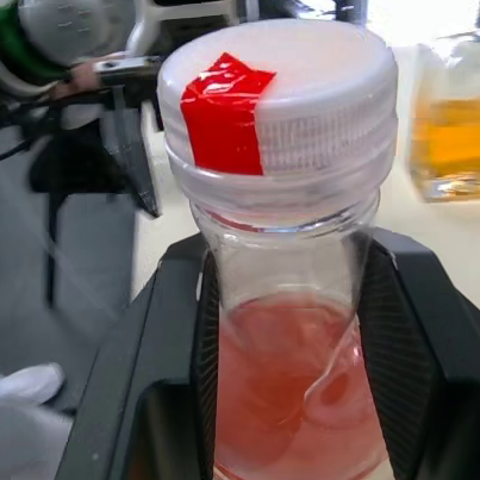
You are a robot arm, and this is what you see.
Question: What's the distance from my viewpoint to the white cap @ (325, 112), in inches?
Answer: about 2.5 inches

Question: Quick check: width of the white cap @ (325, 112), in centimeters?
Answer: about 3.4 centimeters

